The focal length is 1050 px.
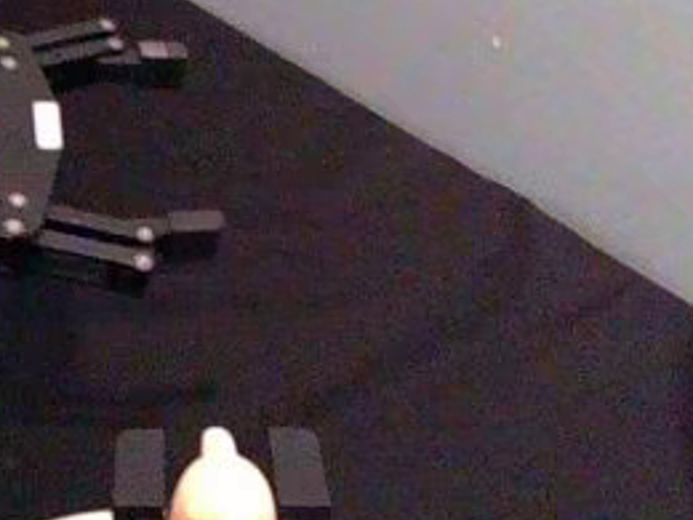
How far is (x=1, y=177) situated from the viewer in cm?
32.8

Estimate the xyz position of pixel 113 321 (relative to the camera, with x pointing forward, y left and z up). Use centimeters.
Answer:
(47.6, 10.6, -2.8)

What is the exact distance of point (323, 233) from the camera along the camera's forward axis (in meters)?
0.55

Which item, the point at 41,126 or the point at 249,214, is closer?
the point at 41,126

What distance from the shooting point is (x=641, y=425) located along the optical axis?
45.8 centimetres

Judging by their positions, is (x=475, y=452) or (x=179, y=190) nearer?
(x=475, y=452)

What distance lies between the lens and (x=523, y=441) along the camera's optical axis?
446 mm

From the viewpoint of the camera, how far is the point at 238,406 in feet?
1.46

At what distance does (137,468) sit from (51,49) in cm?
25.6

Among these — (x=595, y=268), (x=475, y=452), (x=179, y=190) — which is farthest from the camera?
(x=179, y=190)

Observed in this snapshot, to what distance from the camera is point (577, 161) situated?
1.828 ft

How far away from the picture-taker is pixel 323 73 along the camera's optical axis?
691 mm

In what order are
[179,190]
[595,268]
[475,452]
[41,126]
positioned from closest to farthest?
[41,126]
[475,452]
[595,268]
[179,190]

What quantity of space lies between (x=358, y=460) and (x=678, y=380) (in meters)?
0.15

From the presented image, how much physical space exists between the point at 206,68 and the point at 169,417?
31.9 cm

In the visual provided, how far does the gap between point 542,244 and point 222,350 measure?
0.580ft

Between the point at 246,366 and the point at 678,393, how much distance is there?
0.18 metres

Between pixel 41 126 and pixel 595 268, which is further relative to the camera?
pixel 595 268

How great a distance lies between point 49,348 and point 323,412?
123 millimetres

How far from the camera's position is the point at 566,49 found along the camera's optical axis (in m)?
0.54

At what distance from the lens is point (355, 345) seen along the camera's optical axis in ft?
1.58

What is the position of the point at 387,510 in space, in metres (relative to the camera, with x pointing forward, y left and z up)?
(0.410, -0.013, -0.092)

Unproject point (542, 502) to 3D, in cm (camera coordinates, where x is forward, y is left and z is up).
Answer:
(42.3, -7.1, -8.9)
